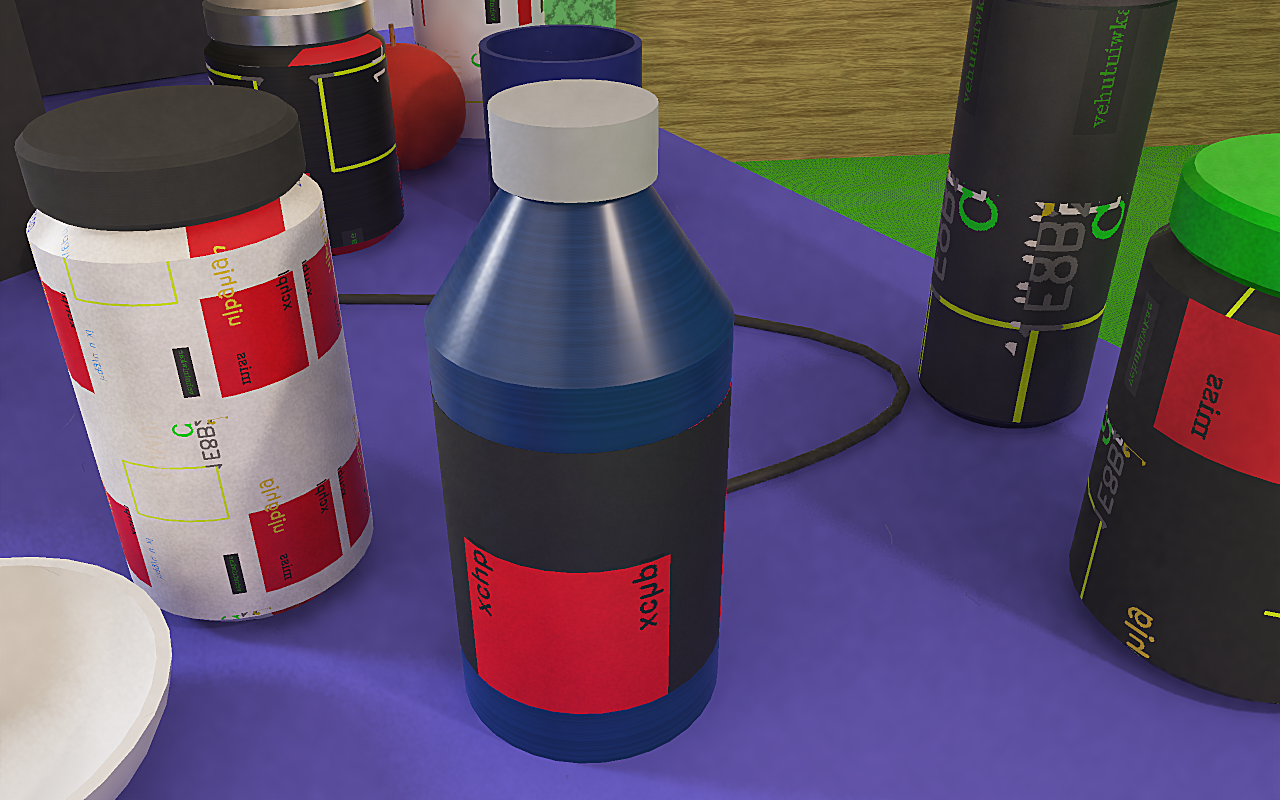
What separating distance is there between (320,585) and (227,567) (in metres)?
0.024

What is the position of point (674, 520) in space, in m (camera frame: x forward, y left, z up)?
(0.212, -0.007, -0.023)

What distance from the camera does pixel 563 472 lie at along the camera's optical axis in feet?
0.653

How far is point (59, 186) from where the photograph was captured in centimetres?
21.7

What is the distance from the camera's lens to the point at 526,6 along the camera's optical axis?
22.34 inches

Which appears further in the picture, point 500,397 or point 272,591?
point 272,591

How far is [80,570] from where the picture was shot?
0.251 meters

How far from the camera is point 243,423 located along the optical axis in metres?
0.244

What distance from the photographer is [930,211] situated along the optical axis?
9.243ft

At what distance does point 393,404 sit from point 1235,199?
0.825ft

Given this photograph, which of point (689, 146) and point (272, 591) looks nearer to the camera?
point (272, 591)

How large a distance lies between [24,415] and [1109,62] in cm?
34.3

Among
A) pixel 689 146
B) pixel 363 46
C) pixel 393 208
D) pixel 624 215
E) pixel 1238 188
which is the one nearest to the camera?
pixel 624 215

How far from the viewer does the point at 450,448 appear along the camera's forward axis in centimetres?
21.2

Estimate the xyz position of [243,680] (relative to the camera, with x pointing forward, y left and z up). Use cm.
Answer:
(25.9, 9.3, -6.6)

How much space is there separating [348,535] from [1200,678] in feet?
0.668

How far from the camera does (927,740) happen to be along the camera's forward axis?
0.243 m

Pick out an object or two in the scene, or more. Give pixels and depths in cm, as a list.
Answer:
- jar (327, 98): 43.3 cm
